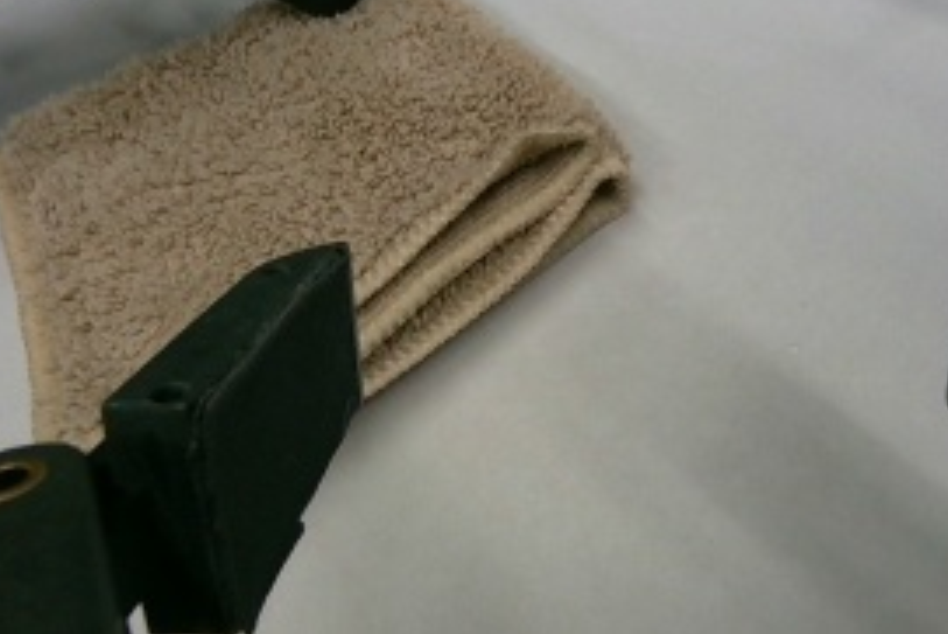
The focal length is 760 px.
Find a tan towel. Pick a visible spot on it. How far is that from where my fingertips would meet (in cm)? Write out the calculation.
Where the fingertips would meet: at (646, 289), depth: about 11.2 cm
Tan towel: at (372, 127), depth: about 18.8 cm
Forward = object depth - fingertip depth = 18.8 - 11.2 = 7.6 cm
Right of the fingertips: about -6.2 cm
Down from the fingertips: about -3.4 cm
Straight-line distance = sqrt(forward^2 + right^2 + down^2) = sqrt(7.6^2 + (-6.2)^2 + (-3.4)^2) = 10.4 cm
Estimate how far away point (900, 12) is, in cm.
19.3
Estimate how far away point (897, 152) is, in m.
0.170
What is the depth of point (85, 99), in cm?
21.1
